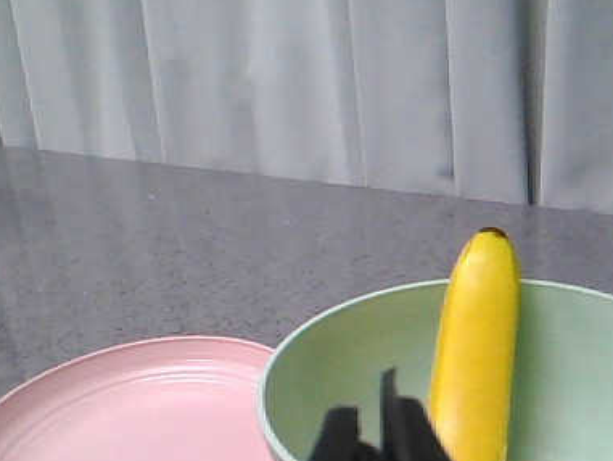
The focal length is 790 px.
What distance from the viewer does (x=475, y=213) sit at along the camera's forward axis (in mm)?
816

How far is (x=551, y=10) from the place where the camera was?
29.15 inches

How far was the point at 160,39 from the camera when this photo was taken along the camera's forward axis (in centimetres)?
102.5

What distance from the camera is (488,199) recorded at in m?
0.850

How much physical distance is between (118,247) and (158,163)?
316 millimetres

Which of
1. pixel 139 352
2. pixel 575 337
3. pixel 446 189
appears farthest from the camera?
pixel 446 189

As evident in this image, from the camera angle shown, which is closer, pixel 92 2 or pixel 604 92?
pixel 604 92

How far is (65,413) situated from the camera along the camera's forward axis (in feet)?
1.647

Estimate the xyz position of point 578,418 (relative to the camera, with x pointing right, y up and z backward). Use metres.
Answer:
(0.141, -0.097, -0.402)

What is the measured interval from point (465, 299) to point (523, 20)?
47.5cm

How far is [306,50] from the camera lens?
0.918 m

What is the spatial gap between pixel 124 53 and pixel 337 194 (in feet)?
1.185

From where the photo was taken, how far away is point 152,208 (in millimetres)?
916

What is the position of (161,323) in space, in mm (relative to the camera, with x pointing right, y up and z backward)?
(-114, -73, -636)

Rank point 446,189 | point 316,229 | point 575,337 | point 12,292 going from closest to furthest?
1. point 575,337
2. point 12,292
3. point 316,229
4. point 446,189

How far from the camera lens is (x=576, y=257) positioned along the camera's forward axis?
0.688 m

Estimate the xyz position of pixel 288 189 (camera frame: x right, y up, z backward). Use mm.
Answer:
(-21, 49, -947)

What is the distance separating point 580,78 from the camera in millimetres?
757

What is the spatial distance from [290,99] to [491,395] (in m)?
0.640

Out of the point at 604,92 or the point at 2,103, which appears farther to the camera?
the point at 2,103

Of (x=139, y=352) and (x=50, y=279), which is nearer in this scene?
(x=139, y=352)

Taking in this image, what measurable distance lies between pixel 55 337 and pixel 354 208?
0.356 meters

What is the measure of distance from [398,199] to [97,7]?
49.0 cm
